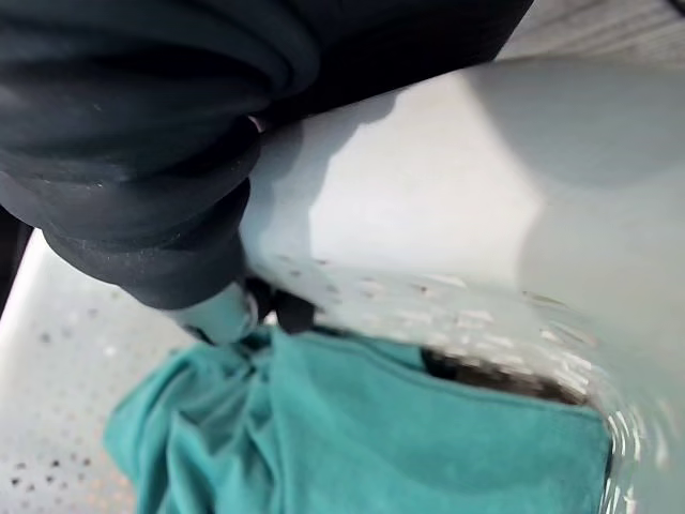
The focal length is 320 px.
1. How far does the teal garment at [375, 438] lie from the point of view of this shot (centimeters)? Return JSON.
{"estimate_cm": 14.0}
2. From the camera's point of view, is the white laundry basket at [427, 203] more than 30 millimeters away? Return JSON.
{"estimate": true}
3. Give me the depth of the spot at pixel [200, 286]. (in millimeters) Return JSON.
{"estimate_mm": 90}
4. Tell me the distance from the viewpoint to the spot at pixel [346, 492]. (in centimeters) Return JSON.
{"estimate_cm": 13.6}
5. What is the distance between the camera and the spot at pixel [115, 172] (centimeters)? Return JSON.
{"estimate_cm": 5.1}
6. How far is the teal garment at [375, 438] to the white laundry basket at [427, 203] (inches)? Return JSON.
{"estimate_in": 4.4}
